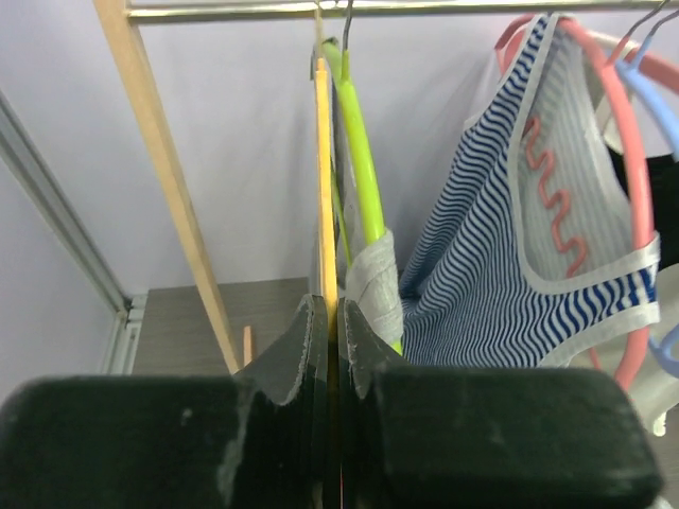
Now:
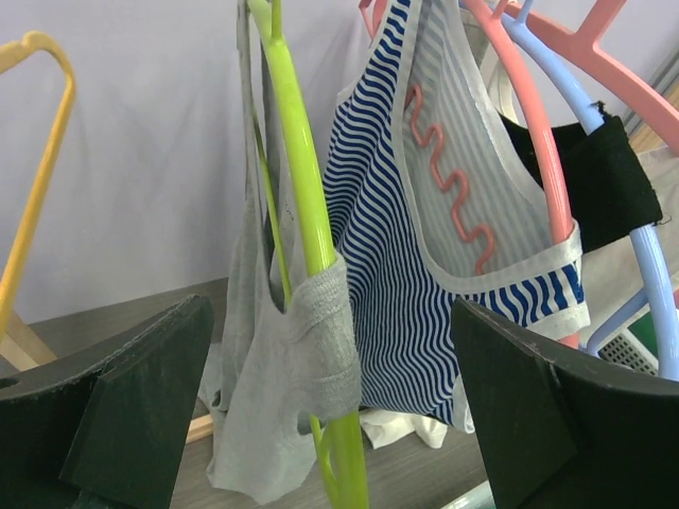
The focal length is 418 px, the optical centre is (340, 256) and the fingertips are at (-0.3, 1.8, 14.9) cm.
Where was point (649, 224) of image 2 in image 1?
out of view
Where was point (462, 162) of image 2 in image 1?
[567, 184]
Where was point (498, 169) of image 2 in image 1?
[597, 190]
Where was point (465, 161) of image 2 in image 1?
[569, 183]
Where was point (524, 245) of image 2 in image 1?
[611, 255]
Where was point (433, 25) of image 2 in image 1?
[557, 67]
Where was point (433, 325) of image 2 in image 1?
[521, 322]
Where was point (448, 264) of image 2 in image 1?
[542, 271]
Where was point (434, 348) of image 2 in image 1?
[519, 342]
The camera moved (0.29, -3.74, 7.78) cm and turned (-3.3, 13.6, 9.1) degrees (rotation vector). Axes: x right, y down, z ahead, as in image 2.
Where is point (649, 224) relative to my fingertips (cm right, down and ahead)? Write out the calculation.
In image 1: out of view, so can't triangulate
Depth by eye: about 19.5 cm
Right of the camera: about 14.6 cm
Down from the camera: about -1.5 cm
Offset = (right, down, depth) - fingertips = (14.6, -1.5, 19.5) - (-0.3, 1.8, 14.9) = (14.9, -3.3, 4.6) cm
Between the fingers? no
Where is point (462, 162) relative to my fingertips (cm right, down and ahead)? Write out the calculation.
In image 1: (567, 184)
Lens distortion: small, but there's too little parallax to triangulate reliably
Depth by eye: about 30.1 cm
Right of the camera = (x - centre x) * depth / focal length = (462 - 340) * 30.1 / 418 = 8.8 cm
Down from the camera = (y - centre y) * depth / focal length = (162 - 256) * 30.1 / 418 = -6.8 cm
Offset = (right, down, depth) - fingertips = (8.8, -6.8, 30.1) - (-0.3, 1.8, 14.9) = (9.1, -8.6, 15.2) cm
Between the fingers? no
